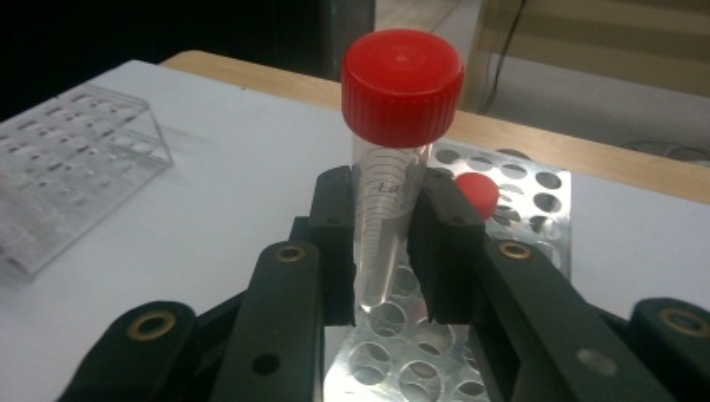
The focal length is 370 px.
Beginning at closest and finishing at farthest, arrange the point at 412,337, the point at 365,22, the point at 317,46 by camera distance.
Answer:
the point at 412,337, the point at 317,46, the point at 365,22

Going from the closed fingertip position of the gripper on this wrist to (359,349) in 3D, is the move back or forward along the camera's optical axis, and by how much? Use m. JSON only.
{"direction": "forward", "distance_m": 0.056}

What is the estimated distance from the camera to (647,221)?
1.075ft

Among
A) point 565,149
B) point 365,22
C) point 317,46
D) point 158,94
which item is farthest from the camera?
point 365,22

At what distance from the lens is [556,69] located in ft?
6.63

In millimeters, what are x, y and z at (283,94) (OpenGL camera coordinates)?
(-99, 150, -513)

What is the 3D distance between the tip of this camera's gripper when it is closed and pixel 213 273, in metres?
0.21

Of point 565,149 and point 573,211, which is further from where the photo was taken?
point 565,149

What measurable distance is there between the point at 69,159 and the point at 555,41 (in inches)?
56.29

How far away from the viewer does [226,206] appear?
33.1 cm

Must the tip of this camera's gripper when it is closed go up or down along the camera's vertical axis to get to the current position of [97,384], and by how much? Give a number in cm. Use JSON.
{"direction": "down", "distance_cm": 1.7}

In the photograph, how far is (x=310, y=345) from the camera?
5.1 cm

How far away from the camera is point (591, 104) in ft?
5.78

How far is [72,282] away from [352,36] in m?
1.74

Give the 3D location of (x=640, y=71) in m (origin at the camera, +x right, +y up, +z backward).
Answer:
(0.941, 0.427, -1.188)

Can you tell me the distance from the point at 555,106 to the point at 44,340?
1.98 metres

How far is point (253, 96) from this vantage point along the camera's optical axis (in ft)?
1.54

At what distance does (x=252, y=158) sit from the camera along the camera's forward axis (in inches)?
14.98

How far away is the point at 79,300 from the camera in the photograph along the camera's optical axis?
262 millimetres

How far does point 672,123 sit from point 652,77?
2.182 ft

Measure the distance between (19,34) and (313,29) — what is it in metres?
0.97

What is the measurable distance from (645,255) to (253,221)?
332 millimetres

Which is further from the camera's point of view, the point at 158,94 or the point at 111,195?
the point at 158,94

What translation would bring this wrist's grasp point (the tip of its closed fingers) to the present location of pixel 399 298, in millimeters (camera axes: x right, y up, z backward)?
(14, -44, -74)

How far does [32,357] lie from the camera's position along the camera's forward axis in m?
0.23

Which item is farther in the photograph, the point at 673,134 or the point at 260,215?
the point at 673,134

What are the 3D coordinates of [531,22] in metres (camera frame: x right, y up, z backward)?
(0.609, 0.613, -1.243)
